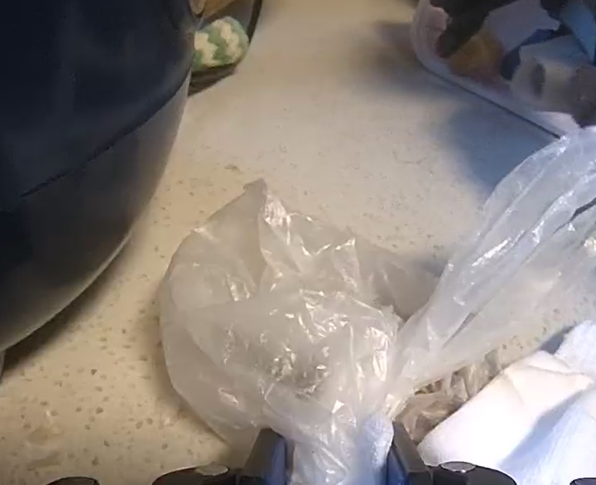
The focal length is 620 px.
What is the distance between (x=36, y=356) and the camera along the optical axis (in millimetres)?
188

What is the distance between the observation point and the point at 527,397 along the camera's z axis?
0.516 ft

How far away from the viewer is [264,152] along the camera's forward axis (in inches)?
11.87

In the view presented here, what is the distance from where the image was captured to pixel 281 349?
151mm

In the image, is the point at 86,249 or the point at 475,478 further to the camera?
the point at 86,249

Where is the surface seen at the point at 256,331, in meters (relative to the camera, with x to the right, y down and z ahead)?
(-0.011, 0.022, 0.155)

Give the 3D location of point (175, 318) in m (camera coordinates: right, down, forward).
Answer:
(-0.032, 0.020, 0.161)

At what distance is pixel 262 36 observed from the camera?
16.63 inches

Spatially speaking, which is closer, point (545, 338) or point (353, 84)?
point (545, 338)

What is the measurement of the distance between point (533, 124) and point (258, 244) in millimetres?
273

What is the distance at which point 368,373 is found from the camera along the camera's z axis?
0.466ft

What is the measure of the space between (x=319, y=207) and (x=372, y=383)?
141 mm

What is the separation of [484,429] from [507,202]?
0.06 m

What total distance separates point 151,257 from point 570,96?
0.698 ft

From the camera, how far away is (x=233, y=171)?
0.29 metres

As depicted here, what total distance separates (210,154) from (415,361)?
0.586 ft

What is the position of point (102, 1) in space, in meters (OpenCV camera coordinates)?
(-0.041, -0.051, 0.119)

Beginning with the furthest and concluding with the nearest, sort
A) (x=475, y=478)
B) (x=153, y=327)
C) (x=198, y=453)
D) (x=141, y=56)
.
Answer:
(x=153, y=327) > (x=198, y=453) > (x=141, y=56) > (x=475, y=478)

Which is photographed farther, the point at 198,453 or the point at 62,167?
the point at 198,453

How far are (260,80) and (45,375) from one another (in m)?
0.24

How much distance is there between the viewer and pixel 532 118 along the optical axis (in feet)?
1.23

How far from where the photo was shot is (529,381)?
161 millimetres

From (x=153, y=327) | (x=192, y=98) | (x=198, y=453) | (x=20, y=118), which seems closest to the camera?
(x=20, y=118)
